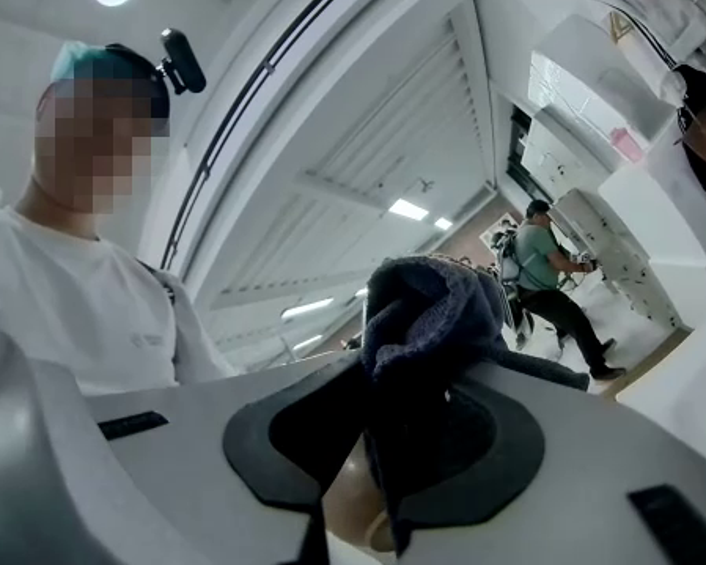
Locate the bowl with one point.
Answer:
(379, 531)

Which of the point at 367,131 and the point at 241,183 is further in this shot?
the point at 367,131

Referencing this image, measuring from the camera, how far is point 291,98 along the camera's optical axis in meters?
1.255

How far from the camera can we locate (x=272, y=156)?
4.614ft

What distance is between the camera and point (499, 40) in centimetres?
94.8

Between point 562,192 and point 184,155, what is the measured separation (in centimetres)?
445.4

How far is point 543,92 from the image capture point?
0.730 metres

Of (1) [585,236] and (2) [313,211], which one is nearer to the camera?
(1) [585,236]

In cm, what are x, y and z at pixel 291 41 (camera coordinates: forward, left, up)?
(149.1, 66.0, 212.5)

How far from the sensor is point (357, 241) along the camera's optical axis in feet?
12.286

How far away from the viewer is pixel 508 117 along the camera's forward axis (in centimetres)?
217.9

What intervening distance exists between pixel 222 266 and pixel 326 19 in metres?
2.185

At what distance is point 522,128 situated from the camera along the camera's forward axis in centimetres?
222.3

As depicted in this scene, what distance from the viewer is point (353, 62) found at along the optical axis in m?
0.989

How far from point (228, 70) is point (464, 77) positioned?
9.419 ft

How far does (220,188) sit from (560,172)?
8.102 ft

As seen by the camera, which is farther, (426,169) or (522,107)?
(426,169)

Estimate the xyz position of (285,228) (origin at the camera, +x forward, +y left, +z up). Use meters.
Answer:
(2.549, 0.750, 0.566)
